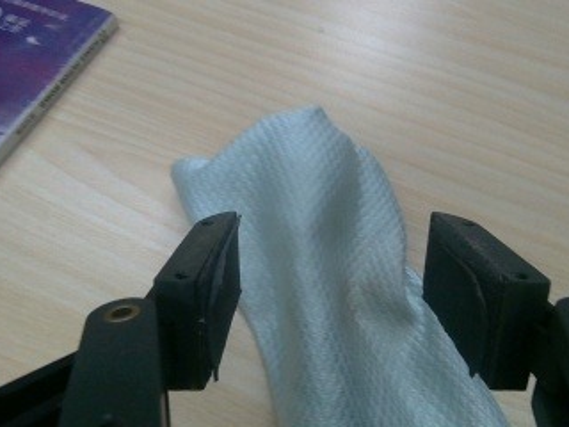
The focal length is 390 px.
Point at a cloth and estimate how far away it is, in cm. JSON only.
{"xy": [365, 365], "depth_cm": 13.5}
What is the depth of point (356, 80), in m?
0.20
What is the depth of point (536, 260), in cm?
16.3
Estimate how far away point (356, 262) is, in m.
0.15
